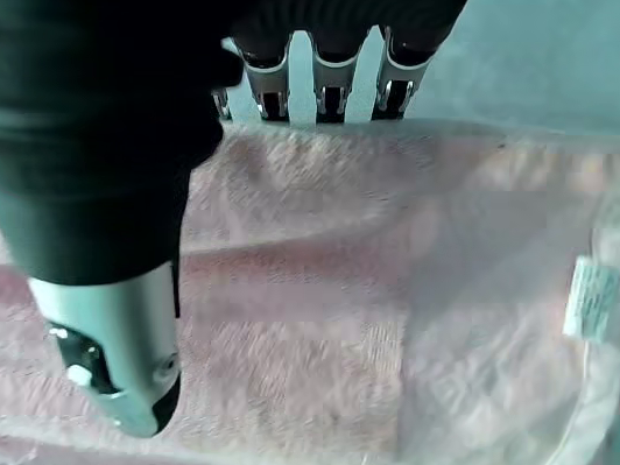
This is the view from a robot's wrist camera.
**Question:** the depth at point (222, 192), in cm?
**Answer:** 12.5 cm

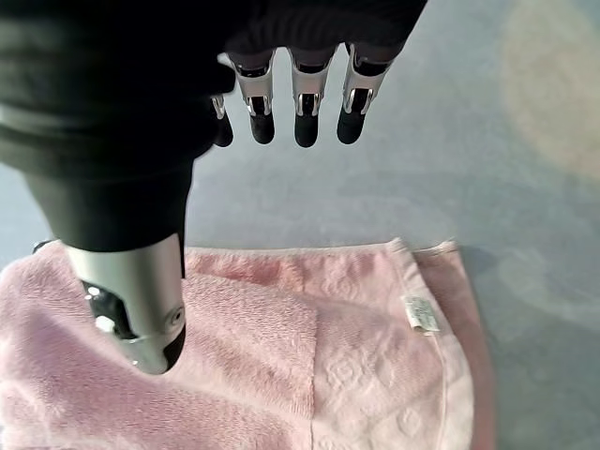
**Question:** the depth at point (151, 302), in cm?
**Answer:** 6.9 cm

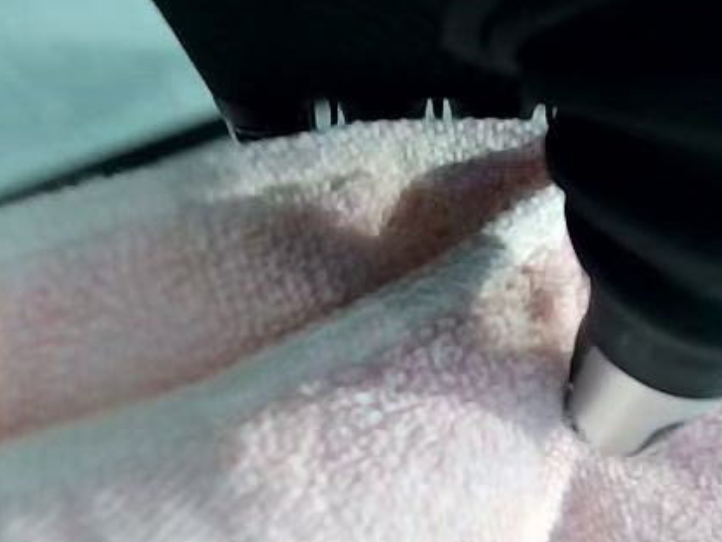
**Question:** the depth at point (12, 44), in cm?
**Answer:** 16.5 cm

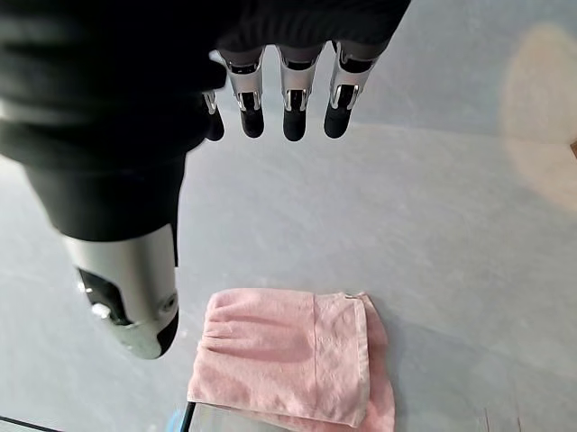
**Question:** the depth at point (453, 389), in cm?
**Answer:** 52.3 cm

